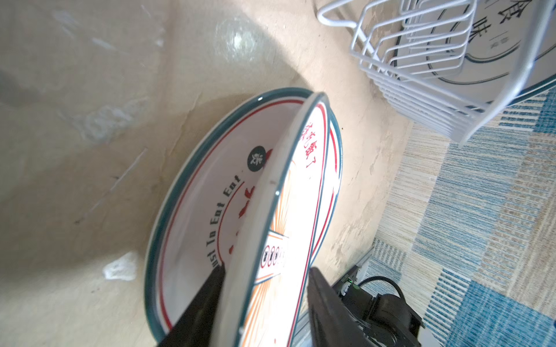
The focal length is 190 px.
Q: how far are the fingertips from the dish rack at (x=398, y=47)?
34.9 cm
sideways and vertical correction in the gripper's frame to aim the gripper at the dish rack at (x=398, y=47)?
right by 19.9 cm; up by 10.8 cm
